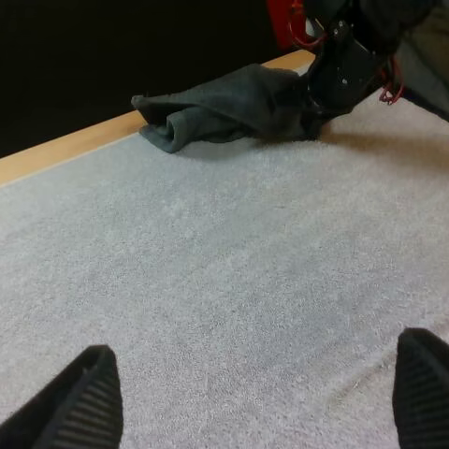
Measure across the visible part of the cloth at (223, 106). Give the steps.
Actual size ≈ 7.7 cm
Endpoints: (221, 78), (227, 141)
Apparent size = √((227 - 221)² + (141 - 78)²) = 63 px
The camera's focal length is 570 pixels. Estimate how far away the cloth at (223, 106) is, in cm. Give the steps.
Distance from the camera = focal length · actual size / apparent size = 570 · 7.7 / 63 = 69.7 cm
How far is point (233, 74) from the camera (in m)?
0.722
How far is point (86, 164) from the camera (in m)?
0.682
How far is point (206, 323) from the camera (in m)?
0.516
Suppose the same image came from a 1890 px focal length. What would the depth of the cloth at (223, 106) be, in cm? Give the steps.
Distance from the camera = focal length · actual size / apparent size = 1890 · 7.7 / 63 = 231.0 cm
